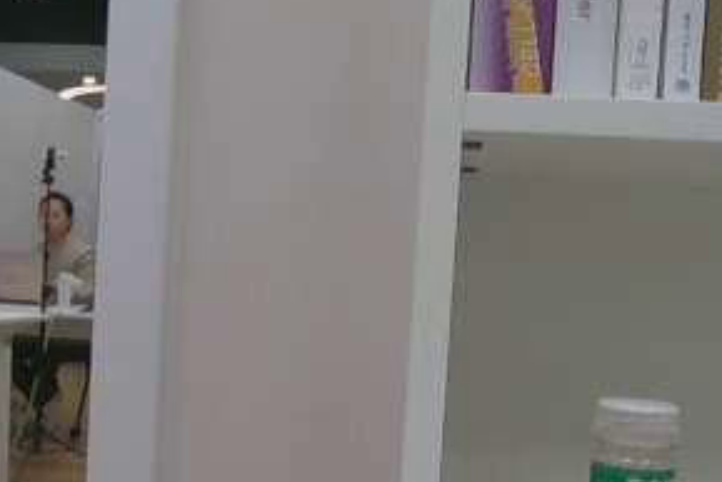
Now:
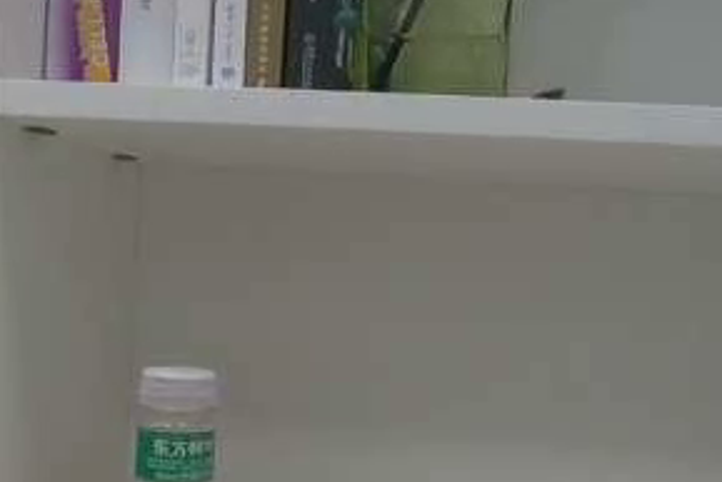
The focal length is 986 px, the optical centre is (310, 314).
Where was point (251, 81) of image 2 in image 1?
[709, 94]
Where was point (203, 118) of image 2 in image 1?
[708, 136]
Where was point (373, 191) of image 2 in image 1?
[713, 205]
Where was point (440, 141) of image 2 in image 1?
out of view
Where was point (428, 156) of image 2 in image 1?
out of view
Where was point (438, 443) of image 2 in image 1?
out of view
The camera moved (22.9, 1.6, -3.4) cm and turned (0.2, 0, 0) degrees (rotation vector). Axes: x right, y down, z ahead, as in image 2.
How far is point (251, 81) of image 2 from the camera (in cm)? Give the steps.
Same point in image 1: (709, 94)
Lens distortion: small
Corrected for the turn = (709, 94) rotated by (-0.2, 0, 0) degrees = (709, 98)
Disparity in x = 709 - 251 = 458 px
Pixels from centre = 709 - 310 = 399 px
Depth = (focal length * move right - pixels from centre * move ahead) / disparity = (986 * 22.9 - 399 * (-3.4)) / 458 = (22579.4 - (-1356.6)) / 458 = 23936 / 458 = 52.3 cm
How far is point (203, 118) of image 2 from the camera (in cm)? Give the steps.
Same point in image 1: (708, 136)
Lens distortion: small
Corrected for the turn = (708, 136) rotated by (-0.2, 0, 0) degrees = (708, 140)
Disparity in x = 708 - 203 = 505 px
Pixels from centre = 708 - 310 = 398 px
Depth = (focal length * move right - pixels from centre * move ahead) / disparity = (986 * 22.9 - 398 * (-3.4)) / 505 = (22579.4 - (-1353.2)) / 505 = 23932.6 / 505 = 47.4 cm
